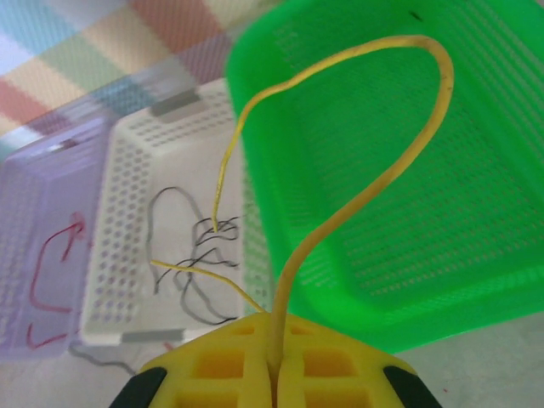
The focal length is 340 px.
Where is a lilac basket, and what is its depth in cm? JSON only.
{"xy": [49, 178], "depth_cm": 63.6}
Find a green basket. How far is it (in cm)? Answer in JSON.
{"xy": [439, 259], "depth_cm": 30.9}
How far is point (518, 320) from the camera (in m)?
0.275
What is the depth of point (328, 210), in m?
0.370
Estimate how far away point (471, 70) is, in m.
0.347
